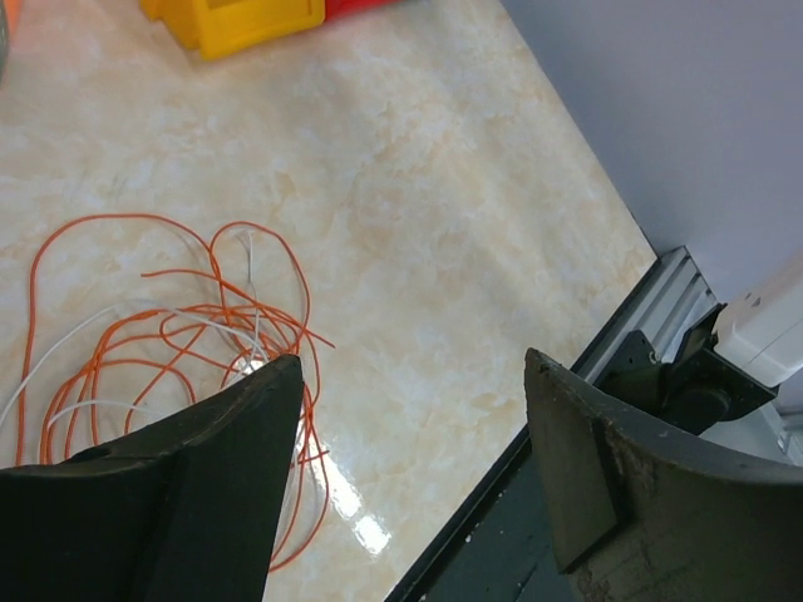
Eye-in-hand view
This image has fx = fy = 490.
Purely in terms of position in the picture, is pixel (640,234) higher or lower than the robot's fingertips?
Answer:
higher
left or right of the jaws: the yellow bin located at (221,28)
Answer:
left
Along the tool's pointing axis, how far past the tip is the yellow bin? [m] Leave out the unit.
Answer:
0.274
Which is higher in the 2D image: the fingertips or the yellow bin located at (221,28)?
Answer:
the yellow bin located at (221,28)
